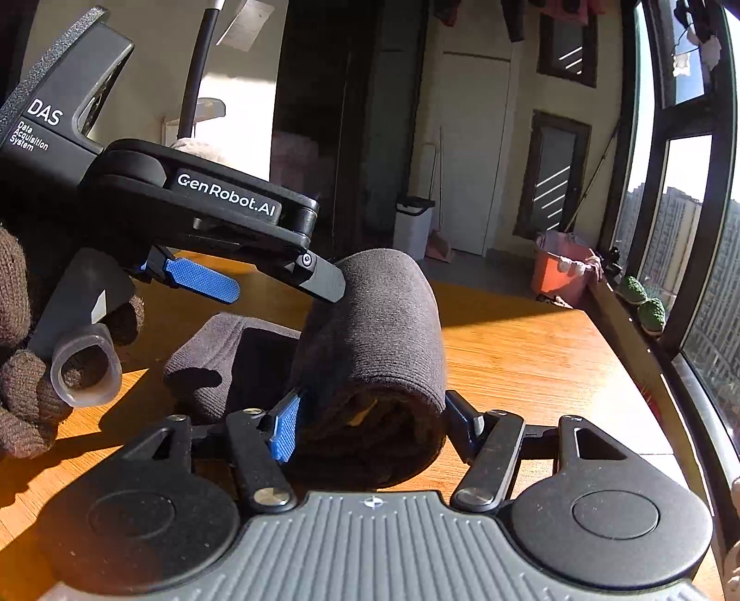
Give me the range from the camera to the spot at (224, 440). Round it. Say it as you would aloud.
eight centimetres
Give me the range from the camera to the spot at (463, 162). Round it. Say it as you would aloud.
two hundred twenty-five centimetres
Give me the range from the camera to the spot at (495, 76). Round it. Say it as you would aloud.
one hundred ninety-two centimetres
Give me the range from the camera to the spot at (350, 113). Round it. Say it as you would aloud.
one hundred fifty-five centimetres
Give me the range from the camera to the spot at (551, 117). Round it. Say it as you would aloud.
one hundred ninety-two centimetres
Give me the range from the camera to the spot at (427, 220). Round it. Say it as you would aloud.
two hundred eleven centimetres
